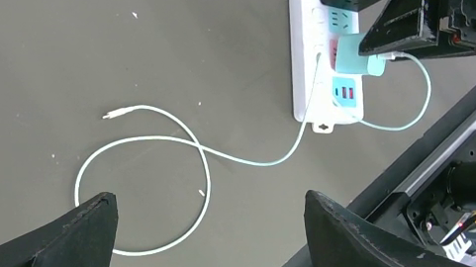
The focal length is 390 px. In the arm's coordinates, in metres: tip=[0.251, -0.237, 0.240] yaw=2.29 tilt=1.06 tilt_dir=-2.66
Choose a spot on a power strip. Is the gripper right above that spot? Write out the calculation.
Power strip: pixel (317, 25)
Where the gripper would land: (119, 205)
Error right in the image ≈ 0.201 m
Error up in the image ≈ 0.195 m
Image right, in the arm's axes = (cos(yaw), sin(yaw)) = (cos(2.29), sin(2.29)) = (-0.659, 0.752)
Image up, in the arm's axes = (-sin(yaw), cos(yaw)) = (-0.752, -0.659)
Move = error right × image right + error up × image up = 0.201 × (-0.659, 0.752) + 0.195 × (-0.752, -0.659) = (-0.279, 0.023) m
New position = tip + move = (0.251, -0.237) + (-0.279, 0.023) = (-0.028, -0.214) m
Length of the move = √((-0.279)² + 0.023²) = 0.280 m
Lined up (within 0.02 m)? 0.280 ≥ 0.02, so no
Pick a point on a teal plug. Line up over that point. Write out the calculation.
Teal plug: pixel (350, 62)
Where the gripper would land: (119, 205)
Error right in the image ≈ 0.223 m
Error up in the image ≈ 0.146 m
Image right, in the arm's axes = (cos(yaw), sin(yaw)) = (cos(2.29), sin(2.29)) = (-0.659, 0.752)
Image up, in the arm's axes = (-sin(yaw), cos(yaw)) = (-0.752, -0.659)
Move = error right × image right + error up × image up = 0.223 × (-0.659, 0.752) + 0.146 × (-0.752, -0.659) = (-0.257, 0.071) m
New position = tip + move = (0.251, -0.237) + (-0.257, 0.071) = (-0.006, -0.166) m
Length of the move = √((-0.257)² + 0.071²) = 0.267 m
Lined up to begin with (within 0.02 m)? 0.267 ≥ 0.02, so no
